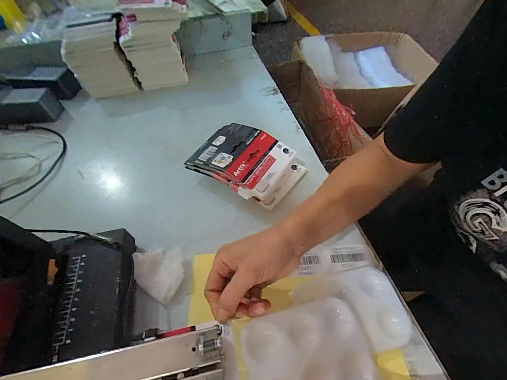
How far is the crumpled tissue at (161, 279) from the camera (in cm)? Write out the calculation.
Edge pixels: (161, 248), (161, 303)
Real span ~ 7.1 cm
Span in pixels = 303 - 248 = 55 px
Focal length ~ 240 px
Distance from the camera = focal length * real span / span in pixels = 240 * 7.1 / 55 = 31.0 cm
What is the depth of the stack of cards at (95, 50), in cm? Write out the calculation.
Edge pixels: (86, 19), (108, 97)
Real span ~ 18.0 cm
Span in pixels = sqrt((108 - 86)**2 + (97 - 19)**2) = 81 px
Distance from the camera = focal length * real span / span in pixels = 240 * 18.0 / 81 = 53.3 cm
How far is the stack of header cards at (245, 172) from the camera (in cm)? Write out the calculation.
Edge pixels: (206, 141), (294, 186)
Real span ~ 16.2 cm
Span in pixels = sqrt((294 - 206)**2 + (186 - 141)**2) = 99 px
Distance from the camera = focal length * real span / span in pixels = 240 * 16.2 / 99 = 39.3 cm
